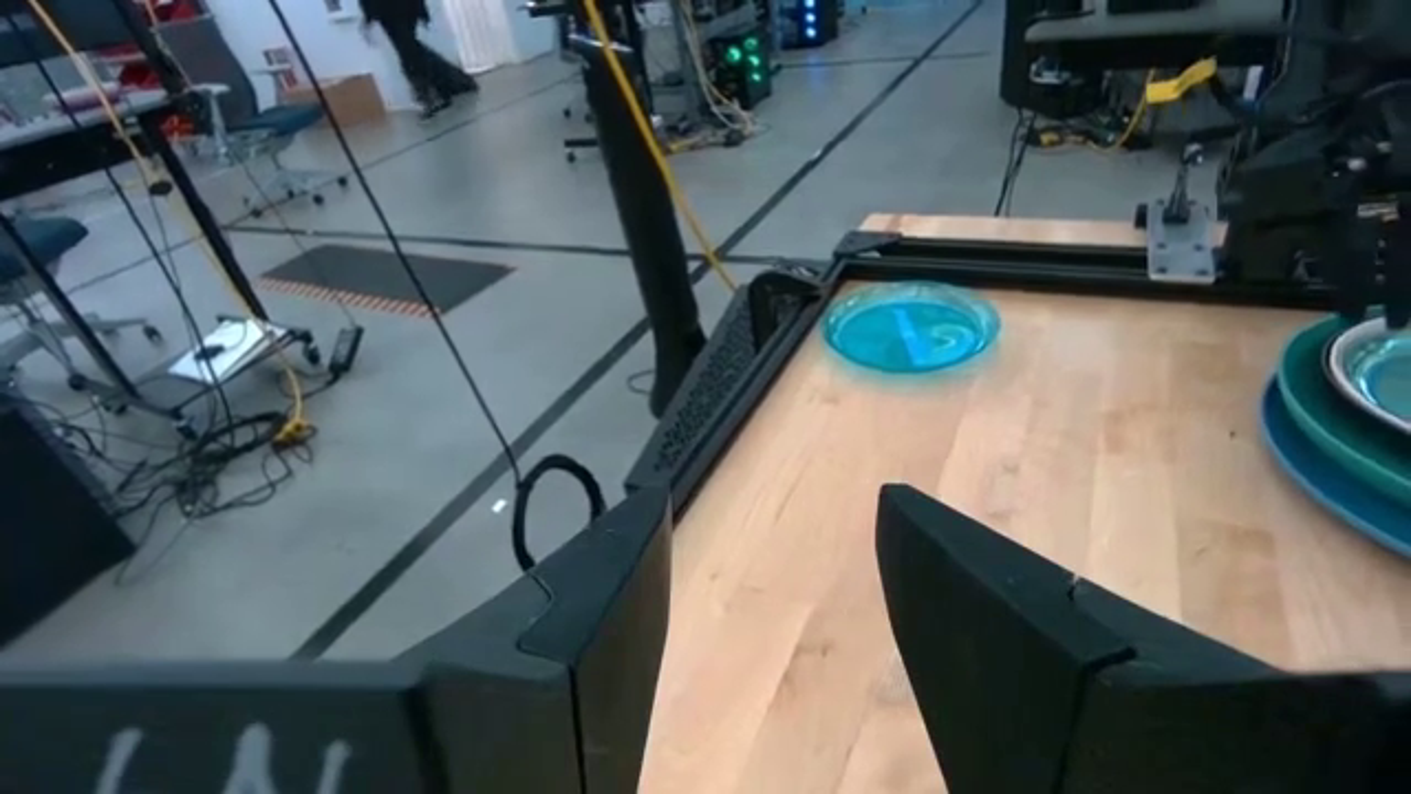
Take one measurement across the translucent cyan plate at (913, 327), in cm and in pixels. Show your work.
Actual size ≈ 15.4 cm
Edges: (825, 327), (999, 327)
Apparent size = 999 - 825 = 174 px
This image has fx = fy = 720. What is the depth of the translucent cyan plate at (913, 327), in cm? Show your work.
Distance = focal length · actual size / apparent size = 720 · 15.4 / 174 = 63.7 cm
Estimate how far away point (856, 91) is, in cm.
503.2
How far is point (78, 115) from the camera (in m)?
2.053
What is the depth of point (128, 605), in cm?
181.5
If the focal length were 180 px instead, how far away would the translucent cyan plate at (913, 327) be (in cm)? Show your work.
Distance = focal length · actual size / apparent size = 180 · 15.4 / 174 = 15.9 cm
